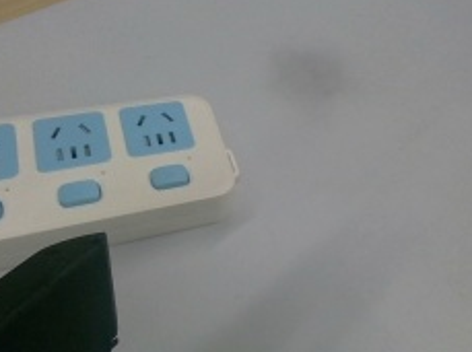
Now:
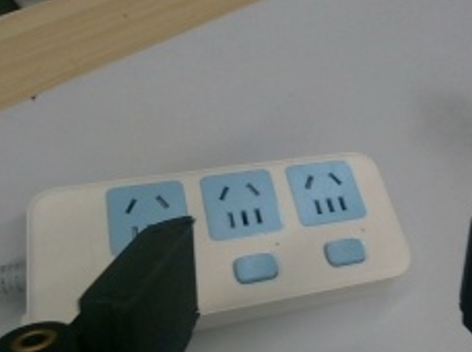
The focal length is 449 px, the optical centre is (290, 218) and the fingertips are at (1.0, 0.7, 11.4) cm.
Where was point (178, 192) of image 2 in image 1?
[9, 133]
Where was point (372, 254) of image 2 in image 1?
[196, 178]
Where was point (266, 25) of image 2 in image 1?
out of view
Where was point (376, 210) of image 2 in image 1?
[204, 142]
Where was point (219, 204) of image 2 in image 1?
[50, 142]
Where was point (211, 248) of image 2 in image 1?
[37, 179]
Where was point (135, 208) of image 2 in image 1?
out of view
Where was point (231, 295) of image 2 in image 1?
[53, 217]
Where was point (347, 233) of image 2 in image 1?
[173, 161]
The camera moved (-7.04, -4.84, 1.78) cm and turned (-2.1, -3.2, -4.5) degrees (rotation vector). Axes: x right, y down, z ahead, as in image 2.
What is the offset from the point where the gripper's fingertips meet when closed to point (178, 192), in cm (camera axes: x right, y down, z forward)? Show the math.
Same point in image 1: (9, 133)
Lens distortion: small
Without the rotation = (9, 133) rotated by (2.1, 3.2, 4.5) degrees = (48, 98)
Disparity in x = 48 − 178 = -130 px
Pixels from centre = 48 − 290 = -242 px
Depth = (focal length × move right − pixels from centre × move ahead) / disparity = (449 × (-7.04) − (-242) × 1.78) / (-130) = (-3160.96 − (-430.76)) / (-130) = -2730.2 / (-130) = 21.0 cm
Right of the camera = (x − centre x) × depth / focal length = (178 − 290) × 21.0 / 449 = -5.2 cm
Down from the camera = (y − centre y) × depth / focal length = (192 − 218) × 21.0 / 449 = -1.2 cm
From the fingertips = (right, down, depth) − fingertips = (-5.2, -1.2, 21.0) − (1.0, 0.7, 11.4) = (-6.2, -1.9, 9.6) cm
Between the fingers? no
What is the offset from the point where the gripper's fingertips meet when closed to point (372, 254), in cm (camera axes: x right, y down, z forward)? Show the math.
Same point in image 1: (196, 178)
Lens distortion: small
Without the rotation = (196, 178) rotated by (2.1, 3.2, 4.5) degrees = (226, 156)
Disparity in x = 226 − 372 = -146 px
Pixels from centre = 226 − 290 = -64 px
Depth = (focal length × move right − pixels from centre × move ahead) / disparity = (449 × (-7.04) − (-64) × 1.78) / (-146) = (-3160.96 − (-113.92)) / (-146) = -3047.04 / (-146) = 20.9 cm
Right of the camera = (x − centre x) × depth / focal length = (372 − 290) × 20.9 / 449 = 3.8 cm
Down from the camera = (y − centre y) × depth / focal length = (254 − 218) × 20.9 / 449 = 1.7 cm
From the fingertips = (right, down, depth) − fingertips = (3.8, 1.7, 20.9) − (1.0, 0.7, 11.4) = (2.8, 1.0, 9.5) cm
Between the fingers? no
